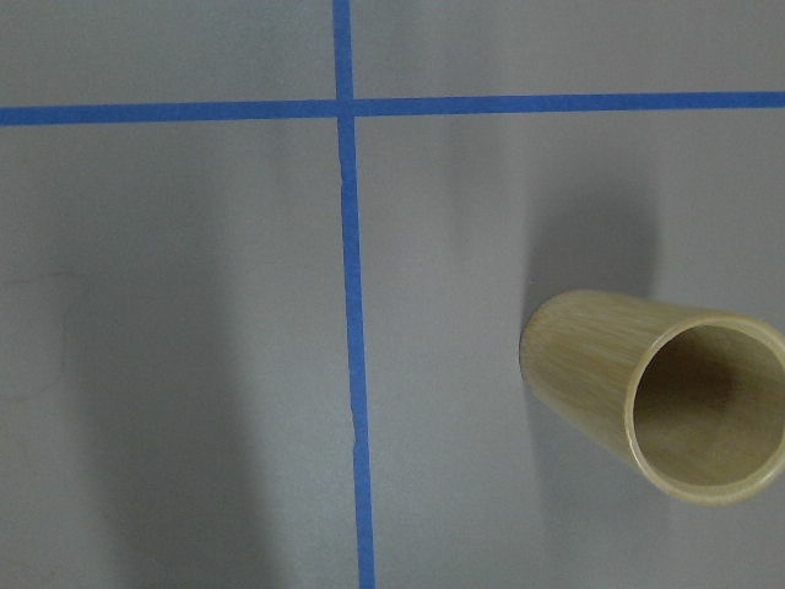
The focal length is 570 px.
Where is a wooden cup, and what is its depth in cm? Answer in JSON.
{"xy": [675, 385], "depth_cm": 31.7}
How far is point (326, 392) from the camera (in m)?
0.346
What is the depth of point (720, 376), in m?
0.286
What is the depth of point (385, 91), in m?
0.333
